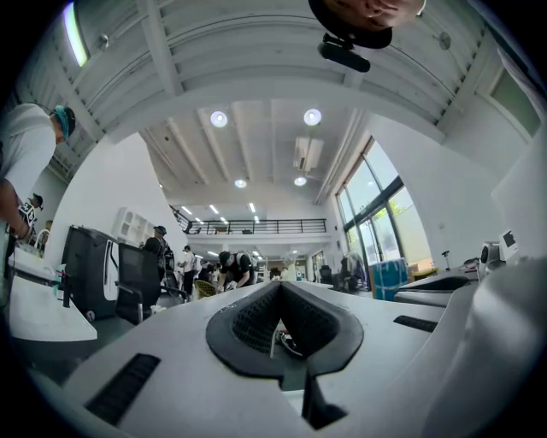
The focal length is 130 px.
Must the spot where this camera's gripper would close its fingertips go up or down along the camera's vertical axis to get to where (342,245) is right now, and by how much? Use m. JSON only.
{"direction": "down", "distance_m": 1.065}

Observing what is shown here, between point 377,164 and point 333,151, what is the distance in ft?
6.784

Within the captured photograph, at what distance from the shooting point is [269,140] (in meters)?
4.805

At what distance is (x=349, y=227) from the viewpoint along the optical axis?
15.279ft

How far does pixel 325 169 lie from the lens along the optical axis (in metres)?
5.608

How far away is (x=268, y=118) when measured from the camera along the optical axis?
12.976 ft

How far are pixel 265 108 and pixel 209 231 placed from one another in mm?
6342

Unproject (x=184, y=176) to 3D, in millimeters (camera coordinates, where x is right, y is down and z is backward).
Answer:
(-5091, -2282, -6050)

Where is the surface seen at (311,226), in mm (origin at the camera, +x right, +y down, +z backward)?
(1719, 407, -6257)

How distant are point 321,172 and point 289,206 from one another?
7.649 feet

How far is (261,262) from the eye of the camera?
6.748 meters

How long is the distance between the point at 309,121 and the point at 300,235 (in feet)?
14.992

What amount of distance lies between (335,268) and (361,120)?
5.629 m

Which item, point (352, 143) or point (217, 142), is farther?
point (217, 142)

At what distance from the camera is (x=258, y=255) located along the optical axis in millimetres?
6955

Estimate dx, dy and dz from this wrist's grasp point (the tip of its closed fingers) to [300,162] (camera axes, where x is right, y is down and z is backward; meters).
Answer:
(0.855, -2.099, -4.351)

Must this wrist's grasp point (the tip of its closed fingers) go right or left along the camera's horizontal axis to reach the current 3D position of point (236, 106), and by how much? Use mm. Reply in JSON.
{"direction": "left", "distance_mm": 1392}

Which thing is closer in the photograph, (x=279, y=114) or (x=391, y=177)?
(x=391, y=177)

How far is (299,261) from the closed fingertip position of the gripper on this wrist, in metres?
8.402

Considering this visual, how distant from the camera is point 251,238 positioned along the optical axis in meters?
5.949

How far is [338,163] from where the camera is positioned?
4320 mm

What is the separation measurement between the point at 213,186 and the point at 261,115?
4.668 metres

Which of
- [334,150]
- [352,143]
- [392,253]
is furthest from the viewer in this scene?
[334,150]

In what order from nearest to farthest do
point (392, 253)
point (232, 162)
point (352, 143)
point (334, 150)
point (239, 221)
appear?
point (392, 253)
point (352, 143)
point (334, 150)
point (232, 162)
point (239, 221)

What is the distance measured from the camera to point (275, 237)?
5.958 meters

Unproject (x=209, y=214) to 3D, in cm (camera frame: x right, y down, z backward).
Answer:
(-384.1, -21.7, -693.0)
